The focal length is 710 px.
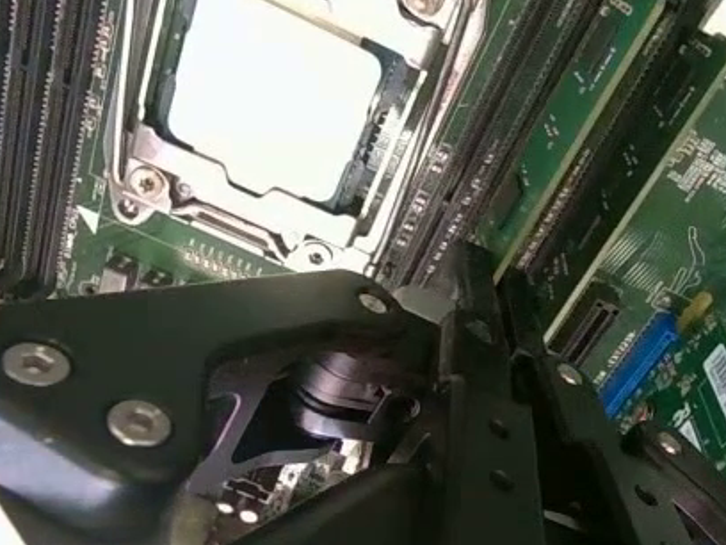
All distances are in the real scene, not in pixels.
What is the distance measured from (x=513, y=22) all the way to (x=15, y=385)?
125mm

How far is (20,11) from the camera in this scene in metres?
0.174

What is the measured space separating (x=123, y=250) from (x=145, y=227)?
1.1cm

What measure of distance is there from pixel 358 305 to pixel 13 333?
0.054m

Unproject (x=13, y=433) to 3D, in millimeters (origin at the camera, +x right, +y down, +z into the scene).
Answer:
(-34, 16, 70)

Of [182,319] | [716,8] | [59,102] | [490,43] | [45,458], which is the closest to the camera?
[45,458]

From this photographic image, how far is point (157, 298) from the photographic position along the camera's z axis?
9.6cm

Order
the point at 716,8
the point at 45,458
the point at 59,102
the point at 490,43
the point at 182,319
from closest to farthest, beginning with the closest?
the point at 45,458
the point at 182,319
the point at 716,8
the point at 490,43
the point at 59,102

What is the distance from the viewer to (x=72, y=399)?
7.5 centimetres

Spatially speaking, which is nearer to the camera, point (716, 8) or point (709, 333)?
point (716, 8)

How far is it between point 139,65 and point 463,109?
7.6 centimetres

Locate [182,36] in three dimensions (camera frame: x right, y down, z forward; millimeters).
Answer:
(-40, -53, 166)

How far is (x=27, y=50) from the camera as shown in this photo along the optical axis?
7.03 inches

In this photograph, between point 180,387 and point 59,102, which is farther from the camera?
point 59,102

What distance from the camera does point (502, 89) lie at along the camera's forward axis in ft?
0.530

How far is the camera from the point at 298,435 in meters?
0.110

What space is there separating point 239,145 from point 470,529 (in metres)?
0.124

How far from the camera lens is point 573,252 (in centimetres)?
16.6

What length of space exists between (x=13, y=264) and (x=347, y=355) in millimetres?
135

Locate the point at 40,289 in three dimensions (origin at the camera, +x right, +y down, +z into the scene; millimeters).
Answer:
(-91, 5, 208)

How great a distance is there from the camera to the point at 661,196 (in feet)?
0.550

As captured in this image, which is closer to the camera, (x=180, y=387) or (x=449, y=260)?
(x=180, y=387)

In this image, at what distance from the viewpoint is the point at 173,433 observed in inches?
3.00
